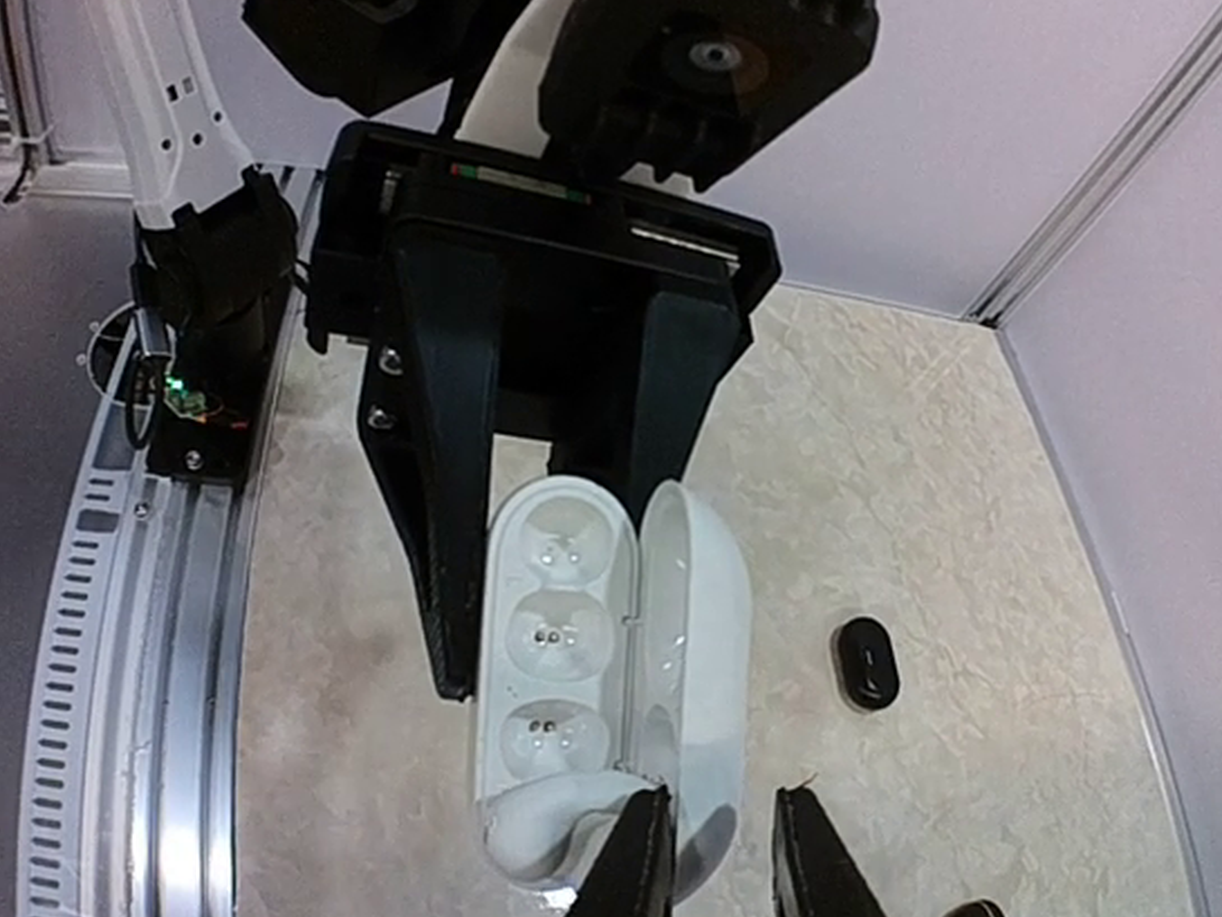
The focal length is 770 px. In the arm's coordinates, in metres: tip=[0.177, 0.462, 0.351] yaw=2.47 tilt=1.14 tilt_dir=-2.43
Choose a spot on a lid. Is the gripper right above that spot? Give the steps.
Lid: pixel (696, 597)
Spot straight below the gripper: (720, 822)
Error right in the image ≈ -0.006 m
Error up in the image ≈ 0.030 m
Image right, in the arm's axes = (cos(yaw), sin(yaw)) = (cos(2.47), sin(2.47)) = (-0.783, 0.622)
Image up, in the arm's axes = (-sin(yaw), cos(yaw)) = (-0.622, -0.783)
Move = error right × image right + error up × image up = -0.006 × (-0.783, 0.622) + 0.030 × (-0.622, -0.783) = (-0.014, -0.027) m
Target = tip + move = (0.177, 0.462) + (-0.014, -0.027) = (0.163, 0.435) m
Length of the move = √((-0.014)² + (-0.027)²) = 0.030 m
Lined up (within 0.02 m)? 0.030 ≥ 0.02, so no
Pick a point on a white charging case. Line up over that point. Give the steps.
White charging case: pixel (615, 631)
Spot straight below the gripper: (720, 822)
Error right in the image ≈ -0.014 m
Error up in the image ≈ 0.030 m
Image right, in the arm's axes = (cos(yaw), sin(yaw)) = (cos(2.47), sin(2.47)) = (-0.783, 0.622)
Image up, in the arm's axes = (-sin(yaw), cos(yaw)) = (-0.622, -0.783)
Move = error right × image right + error up × image up = -0.014 × (-0.783, 0.622) + 0.030 × (-0.622, -0.783) = (-0.008, -0.032) m
Target = tip + move = (0.177, 0.462) + (-0.008, -0.032) = (0.169, 0.430) m
Length of the move = √((-0.008)² + (-0.032)²) = 0.033 m
Lined up before moving (within 0.02 m)? 0.033 ≥ 0.02, so no
